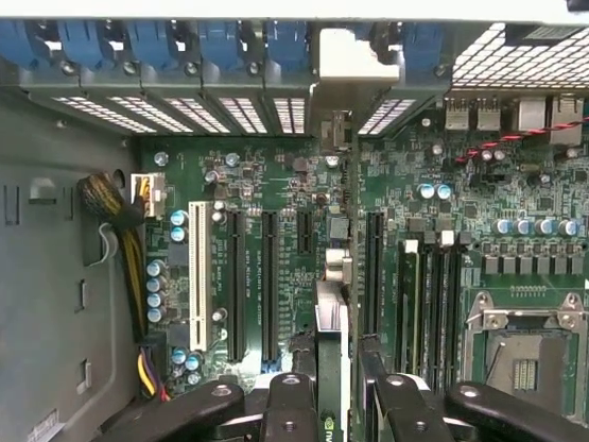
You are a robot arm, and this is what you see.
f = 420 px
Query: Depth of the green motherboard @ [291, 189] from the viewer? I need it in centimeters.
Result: 24.8cm
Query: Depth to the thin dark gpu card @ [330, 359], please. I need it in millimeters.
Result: 133mm
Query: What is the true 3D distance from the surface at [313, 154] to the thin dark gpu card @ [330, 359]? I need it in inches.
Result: 5.5in
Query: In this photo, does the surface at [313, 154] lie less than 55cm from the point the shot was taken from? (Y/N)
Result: Y
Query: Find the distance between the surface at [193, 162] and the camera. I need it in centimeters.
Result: 24.8cm
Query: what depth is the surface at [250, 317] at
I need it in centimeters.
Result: 25.0cm
